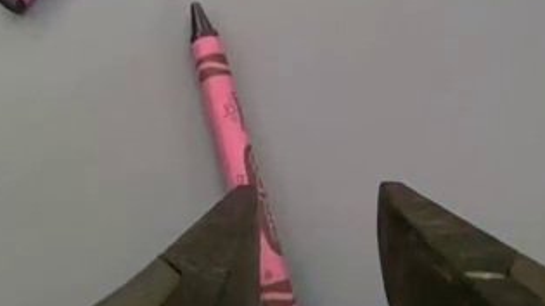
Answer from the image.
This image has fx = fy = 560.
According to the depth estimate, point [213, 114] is 0.14 meters from the camera.
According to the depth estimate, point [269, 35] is 0.16 meters from the camera.
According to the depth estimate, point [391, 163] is 0.15 meters from the camera.
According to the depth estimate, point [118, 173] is 0.14 meters from the camera.
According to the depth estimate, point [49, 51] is 0.15 meters from the camera.
